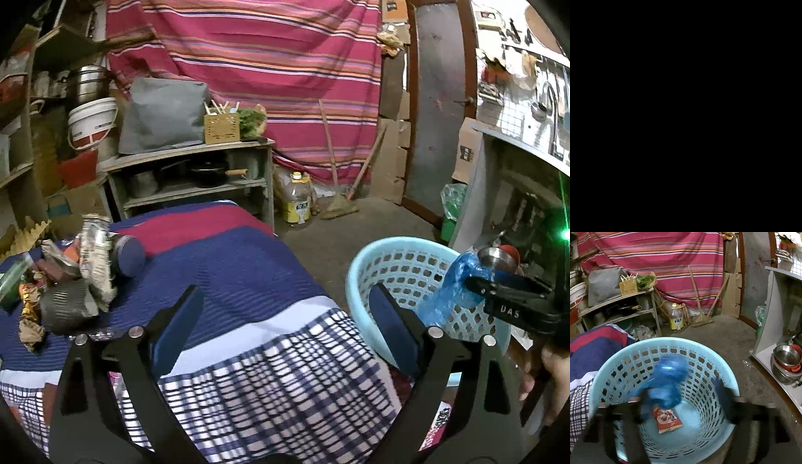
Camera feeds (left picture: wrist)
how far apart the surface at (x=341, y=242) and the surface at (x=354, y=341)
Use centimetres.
109.3 cm
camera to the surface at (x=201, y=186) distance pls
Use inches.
37.4 in
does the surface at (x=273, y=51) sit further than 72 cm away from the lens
Yes
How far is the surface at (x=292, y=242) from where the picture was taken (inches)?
48.2 in
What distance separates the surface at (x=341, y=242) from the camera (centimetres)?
123.3 cm
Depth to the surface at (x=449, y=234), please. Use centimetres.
91.7 cm
